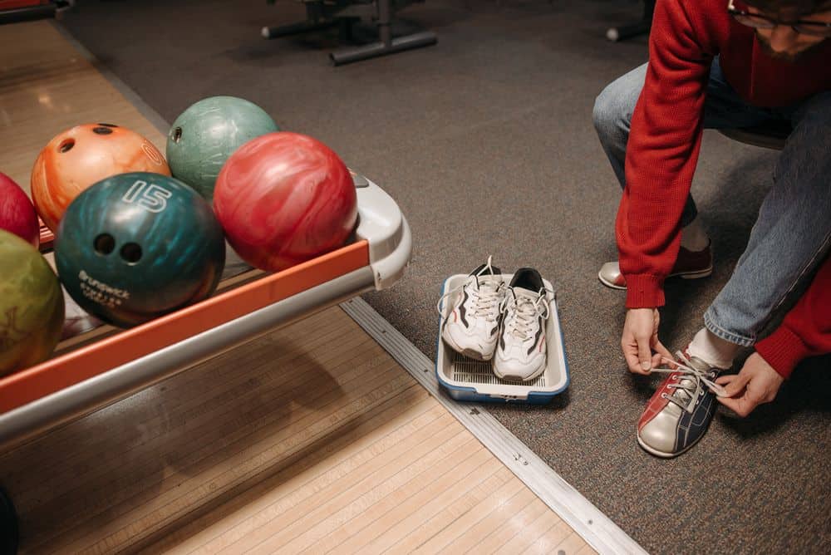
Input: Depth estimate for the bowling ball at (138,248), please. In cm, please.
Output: 102.1
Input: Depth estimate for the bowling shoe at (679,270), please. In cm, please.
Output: 165.0
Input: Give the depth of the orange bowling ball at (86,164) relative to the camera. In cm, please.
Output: 119.1
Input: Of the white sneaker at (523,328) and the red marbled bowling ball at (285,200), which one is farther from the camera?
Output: white sneaker
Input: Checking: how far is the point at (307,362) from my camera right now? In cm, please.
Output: 149.1
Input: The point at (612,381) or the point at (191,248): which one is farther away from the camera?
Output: point at (612,381)
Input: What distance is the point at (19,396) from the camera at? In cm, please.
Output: 95.5
